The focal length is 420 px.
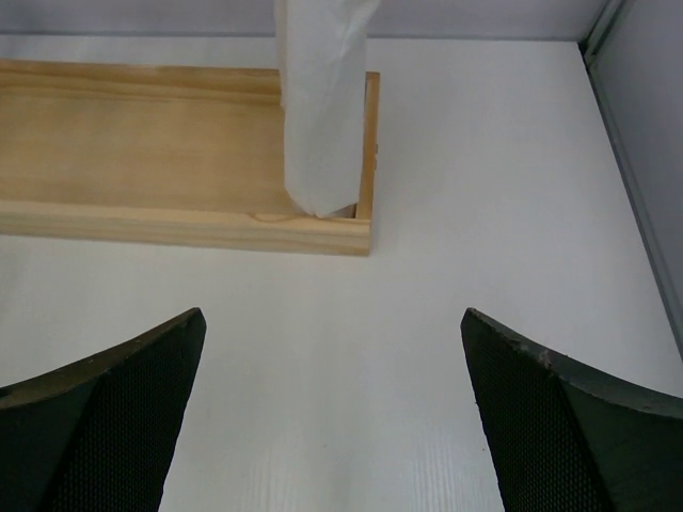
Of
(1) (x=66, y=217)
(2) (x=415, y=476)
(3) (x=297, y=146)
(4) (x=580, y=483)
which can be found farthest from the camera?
(1) (x=66, y=217)

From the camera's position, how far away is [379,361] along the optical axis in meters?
0.406

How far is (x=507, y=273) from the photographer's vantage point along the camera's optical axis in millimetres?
446

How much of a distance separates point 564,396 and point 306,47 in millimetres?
217

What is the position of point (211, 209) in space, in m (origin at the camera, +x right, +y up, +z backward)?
(-0.152, 0.059, -0.489)

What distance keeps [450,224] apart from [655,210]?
240 mm

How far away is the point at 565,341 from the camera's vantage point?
1.346ft

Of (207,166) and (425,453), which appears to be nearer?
(425,453)

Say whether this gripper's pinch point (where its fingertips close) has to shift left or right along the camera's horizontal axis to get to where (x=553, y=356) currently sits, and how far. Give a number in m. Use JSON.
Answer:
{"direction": "right", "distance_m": 0.055}

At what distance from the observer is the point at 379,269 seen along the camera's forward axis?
0.452 m

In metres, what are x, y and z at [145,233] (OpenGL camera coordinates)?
(-0.212, 0.029, -0.450)

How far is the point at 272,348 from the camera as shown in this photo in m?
0.414

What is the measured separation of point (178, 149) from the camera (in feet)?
1.747

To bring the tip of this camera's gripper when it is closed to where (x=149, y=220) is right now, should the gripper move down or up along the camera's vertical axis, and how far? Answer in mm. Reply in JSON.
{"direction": "up", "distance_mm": 60}

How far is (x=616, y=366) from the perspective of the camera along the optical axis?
0.399 m

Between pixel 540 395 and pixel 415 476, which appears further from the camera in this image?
pixel 415 476

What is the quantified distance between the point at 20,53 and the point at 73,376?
778mm

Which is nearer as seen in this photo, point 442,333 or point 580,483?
point 580,483

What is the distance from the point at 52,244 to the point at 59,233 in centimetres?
2.1

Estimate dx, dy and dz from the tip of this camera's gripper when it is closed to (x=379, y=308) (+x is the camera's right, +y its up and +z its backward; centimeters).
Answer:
(4.3, -3.1, -28.2)

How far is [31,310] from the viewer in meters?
0.437

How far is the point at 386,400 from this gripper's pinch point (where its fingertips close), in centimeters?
26.9

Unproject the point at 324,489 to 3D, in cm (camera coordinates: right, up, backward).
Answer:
(-1.4, -19.7, -35.7)

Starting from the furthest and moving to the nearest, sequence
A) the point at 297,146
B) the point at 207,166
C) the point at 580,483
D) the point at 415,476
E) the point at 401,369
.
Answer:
the point at 207,166
the point at 401,369
the point at 415,476
the point at 297,146
the point at 580,483

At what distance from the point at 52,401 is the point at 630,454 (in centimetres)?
9.6

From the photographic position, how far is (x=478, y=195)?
494 mm

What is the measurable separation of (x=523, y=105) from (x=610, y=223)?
0.661 feet
